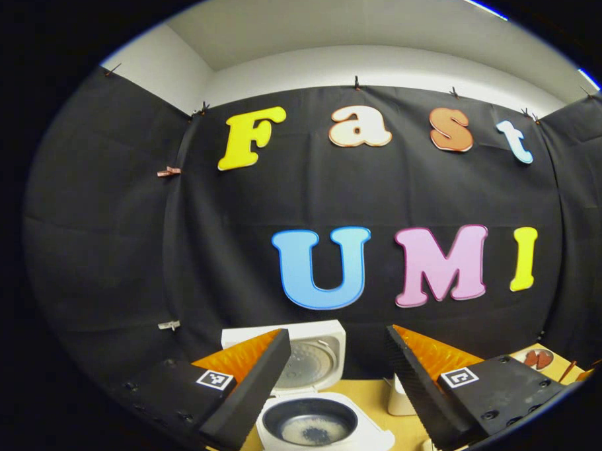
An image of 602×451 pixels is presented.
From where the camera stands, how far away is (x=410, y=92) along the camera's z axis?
650mm

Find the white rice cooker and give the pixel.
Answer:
(364, 440)

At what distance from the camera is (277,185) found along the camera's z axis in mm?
742

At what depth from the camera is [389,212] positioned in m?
0.639

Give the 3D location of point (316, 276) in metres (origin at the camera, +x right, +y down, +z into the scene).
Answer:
(0.049, 0.189, 0.672)

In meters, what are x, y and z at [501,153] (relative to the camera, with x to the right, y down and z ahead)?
(0.794, -0.354, 0.516)

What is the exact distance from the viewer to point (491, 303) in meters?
0.475

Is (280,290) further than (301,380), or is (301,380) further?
(280,290)

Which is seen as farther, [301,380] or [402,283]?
[402,283]

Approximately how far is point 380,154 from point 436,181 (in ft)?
0.731

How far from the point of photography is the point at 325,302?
0.652 meters

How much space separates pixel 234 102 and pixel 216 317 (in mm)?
1113

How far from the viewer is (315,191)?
70.7 centimetres

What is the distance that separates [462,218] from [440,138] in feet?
1.171

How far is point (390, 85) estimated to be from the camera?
0.690 metres

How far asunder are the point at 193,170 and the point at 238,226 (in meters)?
0.391

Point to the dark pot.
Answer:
(311, 424)

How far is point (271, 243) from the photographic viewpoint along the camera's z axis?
720 mm
